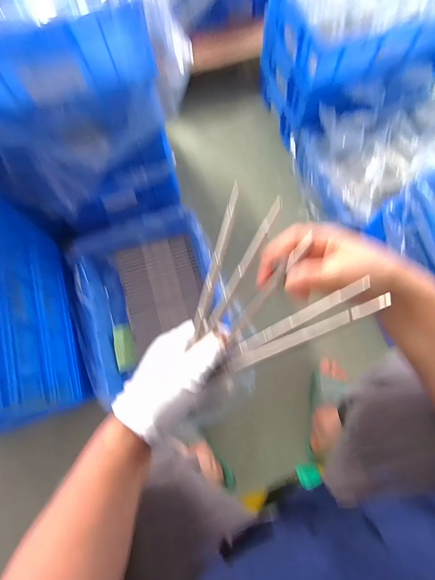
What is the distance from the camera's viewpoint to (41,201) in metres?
0.62

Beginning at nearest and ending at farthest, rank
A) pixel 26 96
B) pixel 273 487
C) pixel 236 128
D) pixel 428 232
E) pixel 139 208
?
1. pixel 26 96
2. pixel 428 232
3. pixel 273 487
4. pixel 139 208
5. pixel 236 128

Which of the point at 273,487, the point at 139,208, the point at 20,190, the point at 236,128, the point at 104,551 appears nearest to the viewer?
the point at 104,551

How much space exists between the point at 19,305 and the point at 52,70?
0.36 meters

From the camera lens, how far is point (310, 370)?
0.71m

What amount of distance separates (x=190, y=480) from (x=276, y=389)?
402 mm

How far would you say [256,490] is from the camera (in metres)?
0.64

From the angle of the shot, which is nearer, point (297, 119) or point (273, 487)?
point (273, 487)

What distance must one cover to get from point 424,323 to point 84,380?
0.63 m

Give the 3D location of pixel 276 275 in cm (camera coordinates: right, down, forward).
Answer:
(5.4, -1.3, 26.8)

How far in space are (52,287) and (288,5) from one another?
84.2 centimetres

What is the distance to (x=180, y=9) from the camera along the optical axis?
79.0 centimetres

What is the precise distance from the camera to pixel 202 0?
801mm

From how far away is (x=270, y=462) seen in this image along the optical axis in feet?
2.16

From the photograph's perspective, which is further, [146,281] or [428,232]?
[146,281]

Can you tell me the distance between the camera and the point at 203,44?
0.87 m

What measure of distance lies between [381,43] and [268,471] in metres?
0.99

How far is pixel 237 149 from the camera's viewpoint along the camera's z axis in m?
0.89

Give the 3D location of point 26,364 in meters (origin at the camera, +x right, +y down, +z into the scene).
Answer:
(-0.313, 0.123, 0.472)

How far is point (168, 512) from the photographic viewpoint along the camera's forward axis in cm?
30.7

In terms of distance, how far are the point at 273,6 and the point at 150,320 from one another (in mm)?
846

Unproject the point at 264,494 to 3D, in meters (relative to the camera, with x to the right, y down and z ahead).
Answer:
(0.103, 0.451, 0.635)

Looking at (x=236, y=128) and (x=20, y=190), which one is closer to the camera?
(x=20, y=190)
